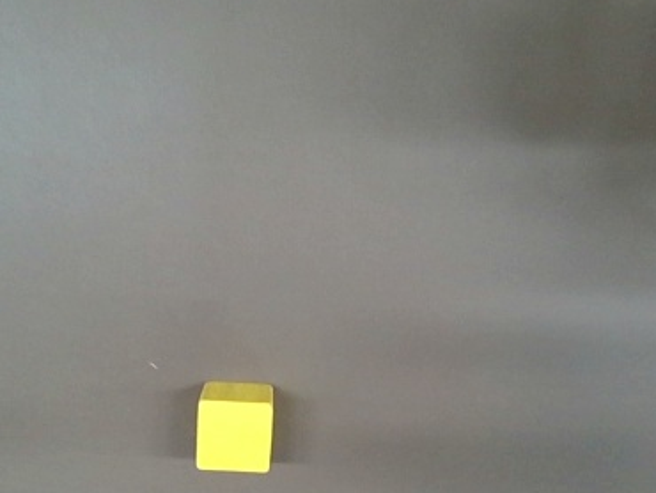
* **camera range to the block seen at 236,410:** 451 millimetres
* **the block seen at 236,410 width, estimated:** 49 millimetres
